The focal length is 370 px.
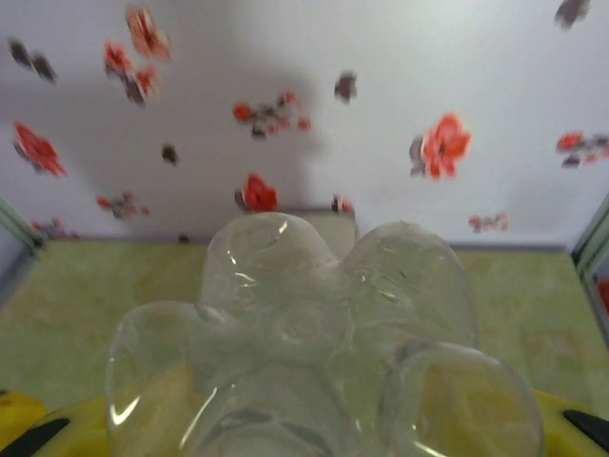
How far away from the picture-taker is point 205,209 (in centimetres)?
74.6

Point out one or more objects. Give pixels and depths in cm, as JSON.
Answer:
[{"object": "bench", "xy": [76, 286], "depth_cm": 77.0}]

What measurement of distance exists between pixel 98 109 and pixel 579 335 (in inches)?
33.17

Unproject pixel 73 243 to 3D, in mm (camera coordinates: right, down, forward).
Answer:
(-545, 33, 858)

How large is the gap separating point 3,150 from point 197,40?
492 mm

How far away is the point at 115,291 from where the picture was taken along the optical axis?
29.38 inches

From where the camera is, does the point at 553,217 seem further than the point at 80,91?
Yes

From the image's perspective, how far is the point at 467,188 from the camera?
61.4cm

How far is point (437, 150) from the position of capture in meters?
0.570

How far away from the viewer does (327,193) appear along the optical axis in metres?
0.669

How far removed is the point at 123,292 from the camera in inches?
29.20

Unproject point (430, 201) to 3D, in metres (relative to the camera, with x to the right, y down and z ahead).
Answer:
(0.215, -0.049, 0.645)

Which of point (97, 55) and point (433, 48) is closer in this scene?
point (433, 48)

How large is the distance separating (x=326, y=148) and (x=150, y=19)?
30.0cm

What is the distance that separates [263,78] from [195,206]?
1.049 feet

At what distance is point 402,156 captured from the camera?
0.586 metres

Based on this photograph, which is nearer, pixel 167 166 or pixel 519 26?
pixel 519 26

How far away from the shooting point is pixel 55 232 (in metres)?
0.885
